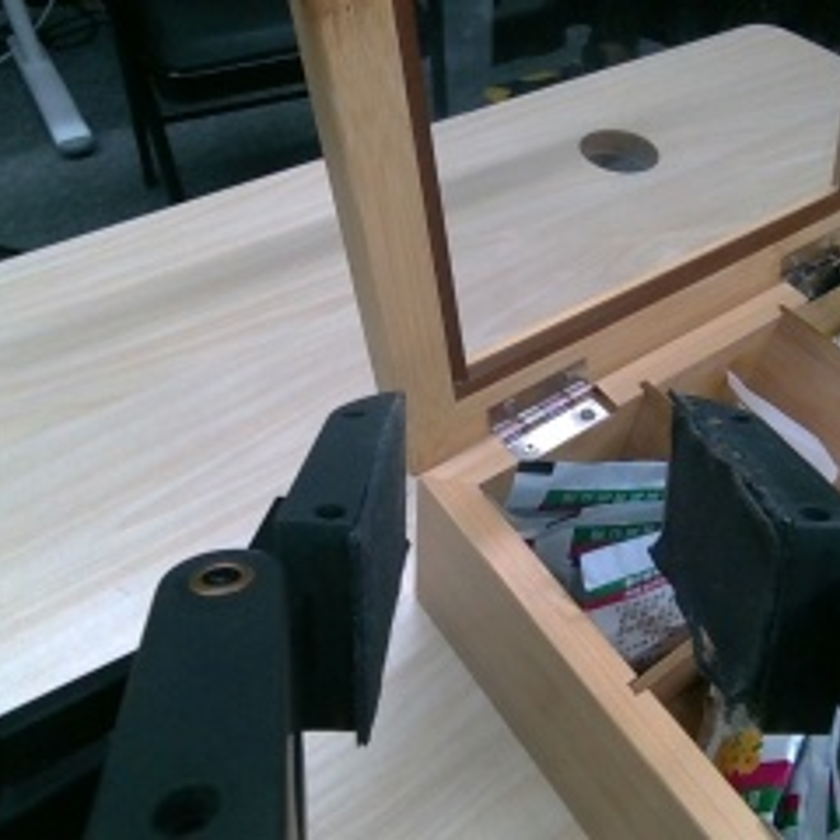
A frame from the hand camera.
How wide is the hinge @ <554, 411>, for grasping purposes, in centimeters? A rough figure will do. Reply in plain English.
The width across the hinge @ <554, 411> works out to 2 centimeters.
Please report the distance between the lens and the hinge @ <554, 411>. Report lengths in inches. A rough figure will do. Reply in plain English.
Looking through the camera, the hinge @ <554, 411> is about 9 inches away.
